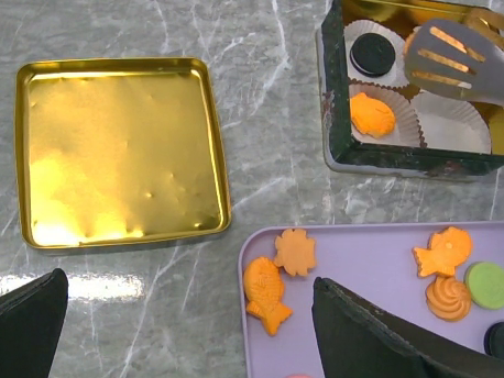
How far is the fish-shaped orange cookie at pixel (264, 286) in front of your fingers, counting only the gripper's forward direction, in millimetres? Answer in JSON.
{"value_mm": 110}

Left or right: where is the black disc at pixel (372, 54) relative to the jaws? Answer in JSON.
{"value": "right"}

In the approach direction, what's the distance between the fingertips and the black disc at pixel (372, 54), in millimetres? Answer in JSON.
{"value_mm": 342}

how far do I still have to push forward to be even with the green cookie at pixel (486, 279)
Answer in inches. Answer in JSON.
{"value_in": 5.5}

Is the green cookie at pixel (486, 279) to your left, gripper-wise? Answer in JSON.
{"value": false}

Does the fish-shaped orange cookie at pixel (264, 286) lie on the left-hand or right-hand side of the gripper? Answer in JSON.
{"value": "right"}

